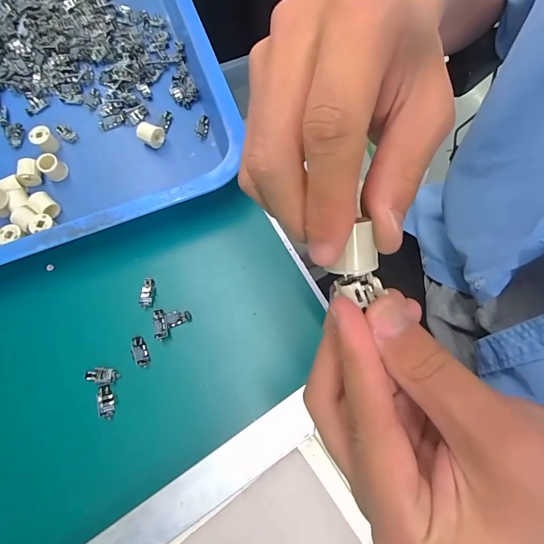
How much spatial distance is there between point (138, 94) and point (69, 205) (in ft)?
0.449

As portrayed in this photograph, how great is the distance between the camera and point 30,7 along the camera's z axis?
39.4 centimetres

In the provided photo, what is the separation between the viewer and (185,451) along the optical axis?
0.249 m

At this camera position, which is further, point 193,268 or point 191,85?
point 191,85

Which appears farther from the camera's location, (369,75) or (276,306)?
(276,306)

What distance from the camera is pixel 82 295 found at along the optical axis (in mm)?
317

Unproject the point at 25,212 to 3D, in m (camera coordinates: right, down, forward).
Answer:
(-0.220, -0.053, 0.317)

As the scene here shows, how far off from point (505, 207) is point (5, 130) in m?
0.475

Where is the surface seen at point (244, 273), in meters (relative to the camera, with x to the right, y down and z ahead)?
(-0.024, 0.001, 0.307)

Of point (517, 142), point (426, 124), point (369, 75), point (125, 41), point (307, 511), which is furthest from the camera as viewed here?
point (125, 41)

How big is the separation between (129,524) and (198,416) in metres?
0.076

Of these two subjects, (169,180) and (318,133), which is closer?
(318,133)

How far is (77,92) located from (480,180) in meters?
0.403

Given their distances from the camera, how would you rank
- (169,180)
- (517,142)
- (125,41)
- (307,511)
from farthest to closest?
(125,41) > (169,180) > (517,142) > (307,511)

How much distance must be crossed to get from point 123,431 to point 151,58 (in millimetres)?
371

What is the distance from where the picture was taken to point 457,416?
0.113 m

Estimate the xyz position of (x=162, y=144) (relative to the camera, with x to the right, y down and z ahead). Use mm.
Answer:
(-108, -126, 351)

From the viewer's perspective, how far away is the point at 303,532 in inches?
9.10

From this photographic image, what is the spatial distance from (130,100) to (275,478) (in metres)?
0.373

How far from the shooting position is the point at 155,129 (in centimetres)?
33.9

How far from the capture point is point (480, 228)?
0.306 metres

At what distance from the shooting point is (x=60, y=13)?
15.31 inches

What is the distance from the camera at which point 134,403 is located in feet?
0.903
